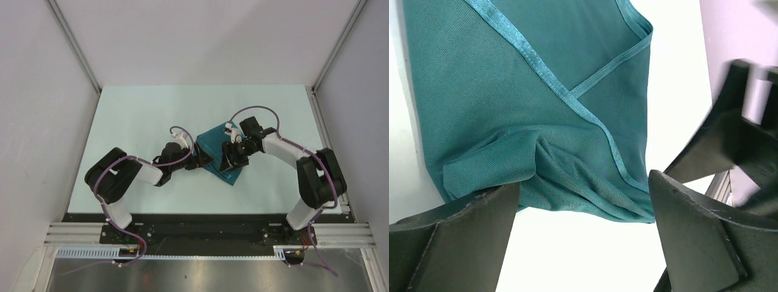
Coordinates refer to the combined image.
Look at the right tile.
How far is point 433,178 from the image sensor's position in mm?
120

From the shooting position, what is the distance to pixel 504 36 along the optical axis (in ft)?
0.49

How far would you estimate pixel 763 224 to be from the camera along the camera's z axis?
0.213ft

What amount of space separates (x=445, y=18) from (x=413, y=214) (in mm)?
102

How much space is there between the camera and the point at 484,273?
99 millimetres

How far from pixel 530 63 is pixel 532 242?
12.5 centimetres

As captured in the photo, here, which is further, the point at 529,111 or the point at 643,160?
the point at 643,160

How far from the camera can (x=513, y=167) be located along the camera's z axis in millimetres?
136

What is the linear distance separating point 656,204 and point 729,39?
612 millimetres

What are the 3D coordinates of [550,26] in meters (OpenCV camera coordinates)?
(-0.027, -0.093, 0.181)

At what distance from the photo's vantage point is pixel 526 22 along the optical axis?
0.539ft

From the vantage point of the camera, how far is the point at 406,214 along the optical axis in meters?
0.11

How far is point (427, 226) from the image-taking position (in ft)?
0.22

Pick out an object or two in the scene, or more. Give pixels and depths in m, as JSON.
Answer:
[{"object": "napkin", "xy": [510, 91], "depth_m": 0.151}]

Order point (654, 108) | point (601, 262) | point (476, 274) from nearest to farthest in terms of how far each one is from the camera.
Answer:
point (476, 274)
point (601, 262)
point (654, 108)

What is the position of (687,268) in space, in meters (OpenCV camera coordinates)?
(0.041, 0.048, 0.095)

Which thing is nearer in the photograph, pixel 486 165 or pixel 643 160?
pixel 486 165
